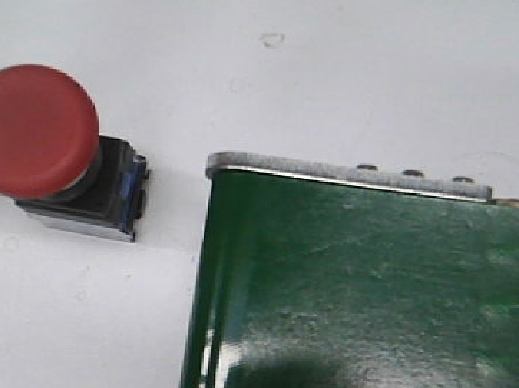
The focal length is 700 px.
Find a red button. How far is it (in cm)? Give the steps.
Location: (29, 119)
Endpoints: (28, 65), (28, 198)
Size in the image = 198 - 65 = 133 px
True size ≈ 3.7 cm
Depth = focal length * true size / size in the image = 700 * 3.7 / 133 = 19.5 cm
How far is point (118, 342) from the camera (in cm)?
25.9
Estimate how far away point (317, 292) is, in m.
0.195
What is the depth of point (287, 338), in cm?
19.3
